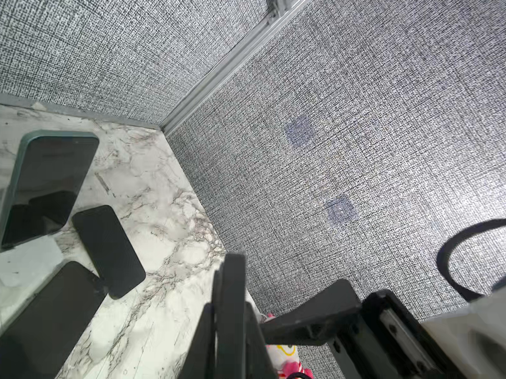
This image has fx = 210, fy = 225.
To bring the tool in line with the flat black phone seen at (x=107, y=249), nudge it left.
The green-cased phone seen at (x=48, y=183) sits 22.9 centimetres from the gripper's fingertips.
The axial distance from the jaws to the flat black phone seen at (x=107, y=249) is 22.0 centimetres.
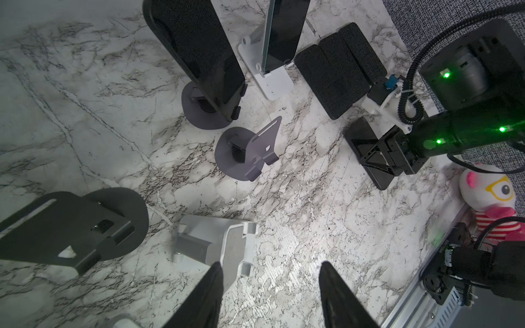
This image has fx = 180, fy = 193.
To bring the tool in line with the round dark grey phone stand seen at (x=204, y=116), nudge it left.
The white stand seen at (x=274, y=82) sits 31.8 centimetres from the gripper's fingertips.
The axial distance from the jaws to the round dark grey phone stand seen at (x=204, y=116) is 23.9 centimetres.
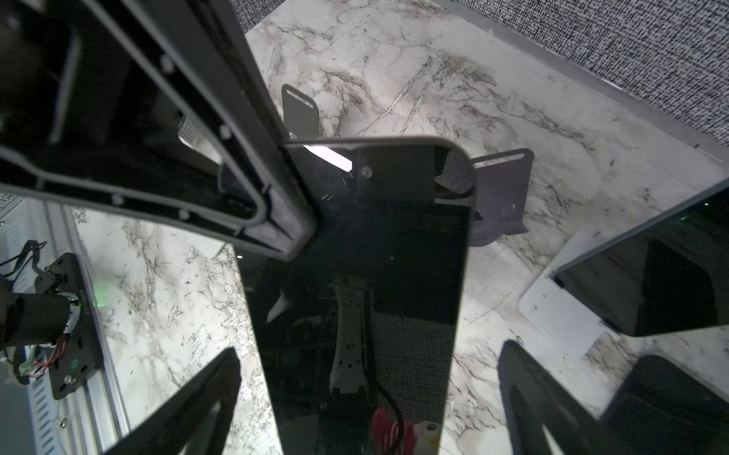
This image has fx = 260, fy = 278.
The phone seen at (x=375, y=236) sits 5.1 centimetres from the gripper's fingertips.
